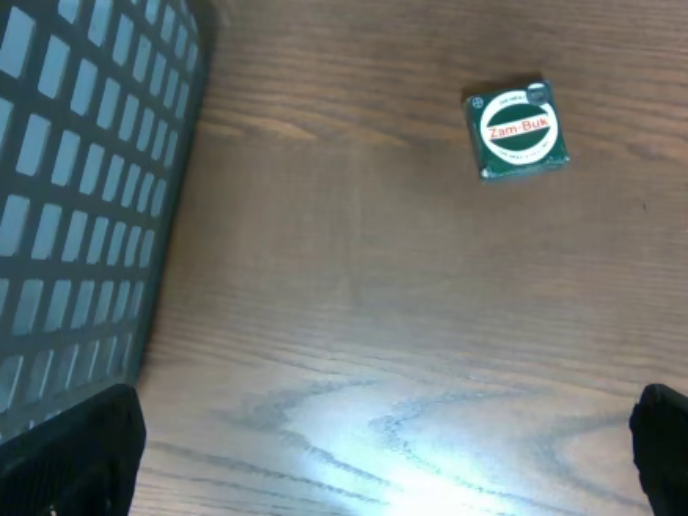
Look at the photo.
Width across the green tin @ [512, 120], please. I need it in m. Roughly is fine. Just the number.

0.06

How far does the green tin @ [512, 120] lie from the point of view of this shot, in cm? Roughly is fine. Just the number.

38

